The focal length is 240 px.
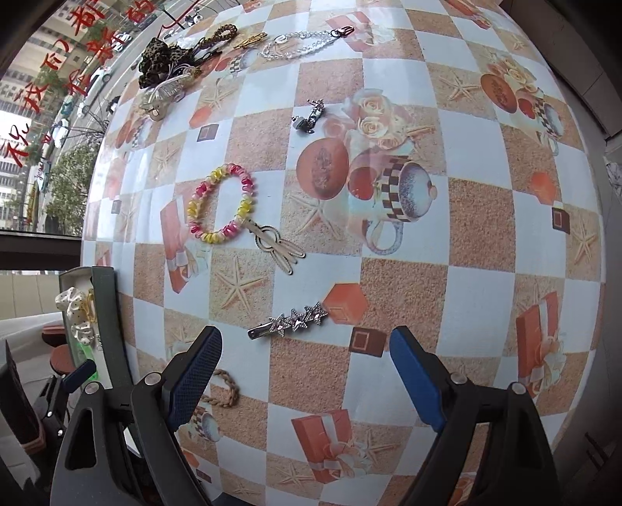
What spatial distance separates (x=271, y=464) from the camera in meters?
0.184

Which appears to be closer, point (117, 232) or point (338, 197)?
point (338, 197)

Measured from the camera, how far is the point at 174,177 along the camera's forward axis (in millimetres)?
219

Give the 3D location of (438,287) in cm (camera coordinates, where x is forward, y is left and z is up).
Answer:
(14.9, -9.4, -1.5)

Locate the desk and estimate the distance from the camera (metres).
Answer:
(428, 292), 0.152 metres

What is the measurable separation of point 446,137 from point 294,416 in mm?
264

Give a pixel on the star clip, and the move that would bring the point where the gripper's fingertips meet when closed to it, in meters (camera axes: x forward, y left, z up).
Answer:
(290, 321), offset (0.047, 0.012, -0.005)

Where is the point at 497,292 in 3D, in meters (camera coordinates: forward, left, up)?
(0.135, -0.144, -0.019)

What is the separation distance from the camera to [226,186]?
19.9cm

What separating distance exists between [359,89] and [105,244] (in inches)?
14.55

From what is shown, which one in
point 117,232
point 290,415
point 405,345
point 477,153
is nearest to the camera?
point 405,345

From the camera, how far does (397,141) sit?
0.517ft

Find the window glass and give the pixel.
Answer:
(47, 97)

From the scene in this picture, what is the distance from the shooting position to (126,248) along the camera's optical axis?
0.242m

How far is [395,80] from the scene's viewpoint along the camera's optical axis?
0.511ft

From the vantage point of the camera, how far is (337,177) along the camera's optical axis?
171mm

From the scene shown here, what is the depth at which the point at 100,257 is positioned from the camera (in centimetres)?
26.2

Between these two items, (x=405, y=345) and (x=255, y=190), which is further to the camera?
(x=255, y=190)

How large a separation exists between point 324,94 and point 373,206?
0.116m

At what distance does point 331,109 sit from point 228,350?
0.229 metres
